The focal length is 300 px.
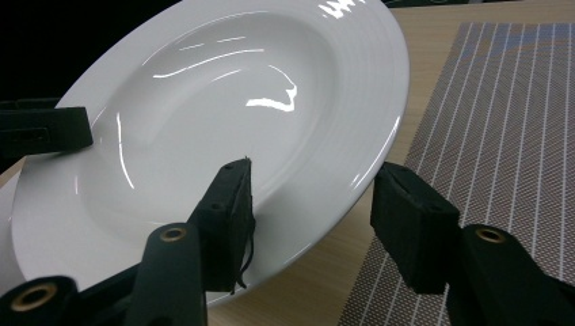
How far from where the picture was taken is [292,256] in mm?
83

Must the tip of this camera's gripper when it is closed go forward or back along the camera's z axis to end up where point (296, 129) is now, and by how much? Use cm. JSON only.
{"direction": "forward", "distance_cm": 3.4}

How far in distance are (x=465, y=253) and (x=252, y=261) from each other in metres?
0.05

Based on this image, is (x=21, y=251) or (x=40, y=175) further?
(x=40, y=175)

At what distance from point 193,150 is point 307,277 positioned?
0.374 ft

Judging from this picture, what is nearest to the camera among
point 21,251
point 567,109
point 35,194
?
point 21,251

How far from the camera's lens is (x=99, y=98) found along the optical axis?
0.624 feet

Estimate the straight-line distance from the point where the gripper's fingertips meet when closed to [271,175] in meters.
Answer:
0.02

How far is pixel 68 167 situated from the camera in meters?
0.16

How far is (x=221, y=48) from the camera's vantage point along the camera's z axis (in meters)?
0.20

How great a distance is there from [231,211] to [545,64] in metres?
0.35

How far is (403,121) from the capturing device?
0.28 metres

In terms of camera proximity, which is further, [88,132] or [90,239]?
[88,132]

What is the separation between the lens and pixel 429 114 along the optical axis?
274 mm

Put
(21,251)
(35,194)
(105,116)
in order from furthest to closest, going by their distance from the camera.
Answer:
(105,116) > (35,194) > (21,251)

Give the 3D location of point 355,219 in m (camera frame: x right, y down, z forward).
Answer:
(0.052, 0.043, 0.222)

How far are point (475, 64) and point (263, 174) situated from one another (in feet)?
0.95

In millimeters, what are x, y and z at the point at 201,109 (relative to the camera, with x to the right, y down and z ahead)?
(-54, -33, 185)

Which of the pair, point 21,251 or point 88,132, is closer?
point 21,251

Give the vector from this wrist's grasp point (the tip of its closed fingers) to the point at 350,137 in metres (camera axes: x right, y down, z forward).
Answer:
(0.012, -0.015, -0.016)

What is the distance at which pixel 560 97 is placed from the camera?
0.25 metres

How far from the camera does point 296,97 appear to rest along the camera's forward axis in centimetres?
16.2

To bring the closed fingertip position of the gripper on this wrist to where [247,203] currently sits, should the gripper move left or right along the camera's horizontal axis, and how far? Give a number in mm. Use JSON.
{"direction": "left", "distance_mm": 20}

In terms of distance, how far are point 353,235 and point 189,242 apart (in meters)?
0.17

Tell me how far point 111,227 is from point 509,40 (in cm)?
40.4

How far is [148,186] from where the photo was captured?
164 mm

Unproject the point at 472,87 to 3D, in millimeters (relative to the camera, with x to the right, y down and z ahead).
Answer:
(180, -73, 284)
